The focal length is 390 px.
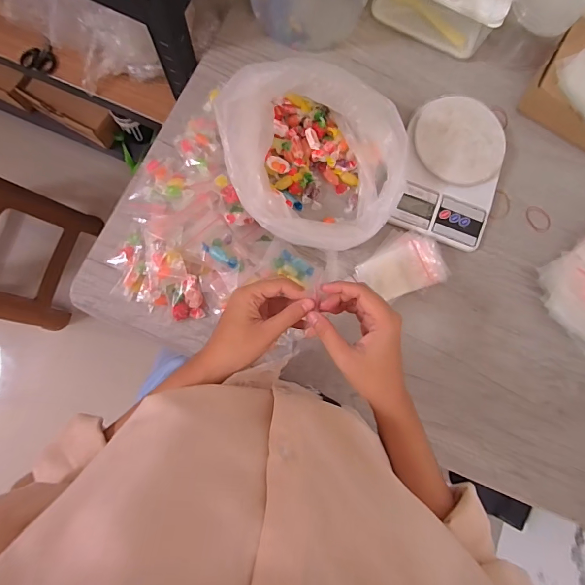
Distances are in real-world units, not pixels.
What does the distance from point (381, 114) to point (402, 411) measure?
0.318 meters

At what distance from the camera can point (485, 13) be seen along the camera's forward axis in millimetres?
478

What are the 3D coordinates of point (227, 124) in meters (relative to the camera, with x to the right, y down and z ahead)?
(-0.075, -0.199, 0.440)

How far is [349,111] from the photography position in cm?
40.8

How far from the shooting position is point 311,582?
0.206 metres

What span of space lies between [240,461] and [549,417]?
1.556 feet

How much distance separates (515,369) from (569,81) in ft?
1.380

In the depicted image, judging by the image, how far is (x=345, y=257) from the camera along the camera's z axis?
529mm

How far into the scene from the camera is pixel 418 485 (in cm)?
33.7

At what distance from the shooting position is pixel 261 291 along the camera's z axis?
0.356 m

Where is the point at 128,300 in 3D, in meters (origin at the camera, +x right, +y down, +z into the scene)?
(-0.208, 0.006, 0.508)

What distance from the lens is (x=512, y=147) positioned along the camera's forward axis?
0.568 m

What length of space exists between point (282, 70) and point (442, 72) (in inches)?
13.22

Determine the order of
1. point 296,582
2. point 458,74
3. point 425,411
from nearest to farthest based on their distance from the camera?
point 296,582 < point 425,411 < point 458,74

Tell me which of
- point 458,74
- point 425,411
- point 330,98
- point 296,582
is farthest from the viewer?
point 458,74

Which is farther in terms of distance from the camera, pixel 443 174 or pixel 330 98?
pixel 443 174

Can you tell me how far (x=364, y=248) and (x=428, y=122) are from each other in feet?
0.666

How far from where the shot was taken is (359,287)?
348 mm

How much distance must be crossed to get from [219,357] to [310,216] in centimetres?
26.4

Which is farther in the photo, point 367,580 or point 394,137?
point 394,137

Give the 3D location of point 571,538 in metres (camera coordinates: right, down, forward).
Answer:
(0.672, 0.583, 0.948)

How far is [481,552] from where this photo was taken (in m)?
0.331
